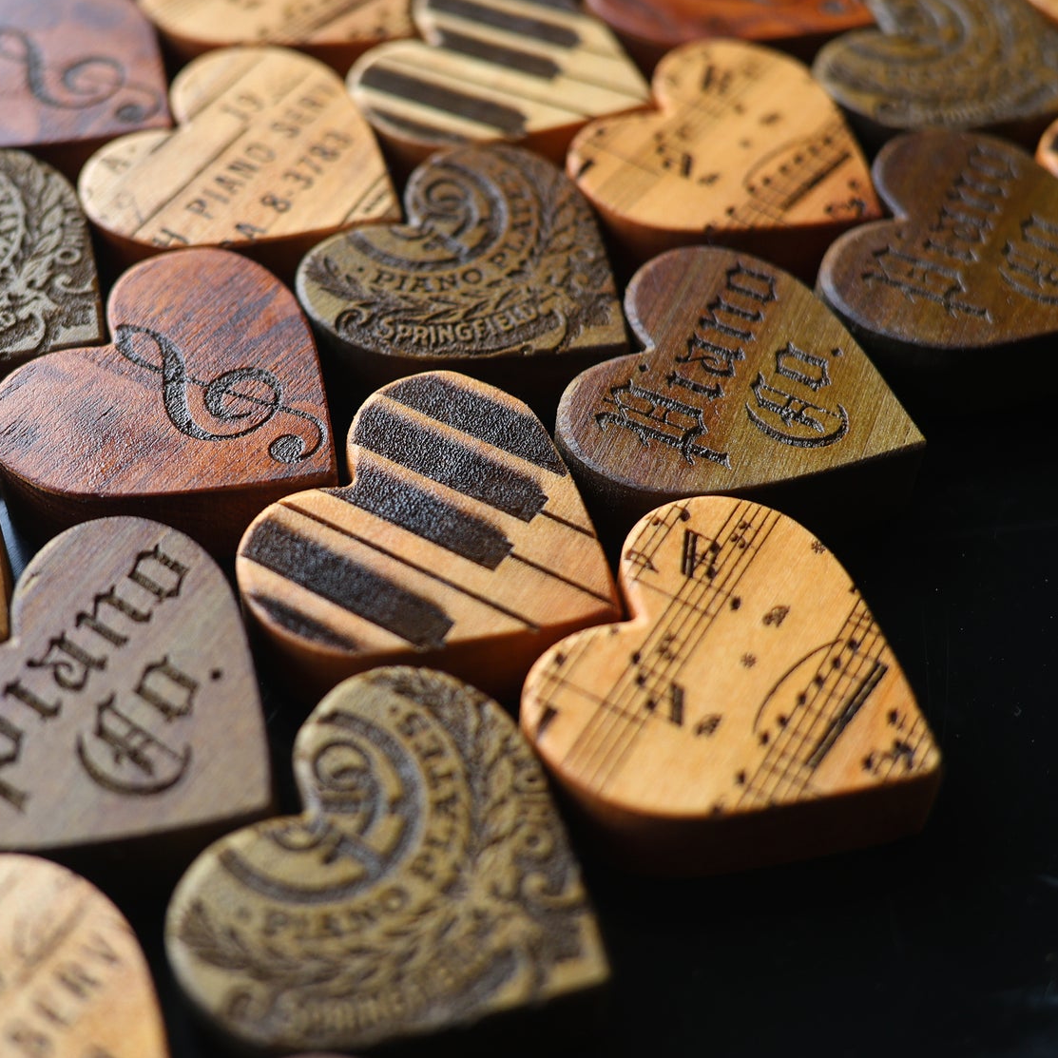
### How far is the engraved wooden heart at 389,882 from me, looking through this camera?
19.4 centimeters

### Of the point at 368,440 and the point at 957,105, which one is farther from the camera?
the point at 957,105

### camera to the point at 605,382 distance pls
23.0 centimeters

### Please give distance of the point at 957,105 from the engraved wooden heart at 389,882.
12.0 centimeters

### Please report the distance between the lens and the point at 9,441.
22.3 centimeters

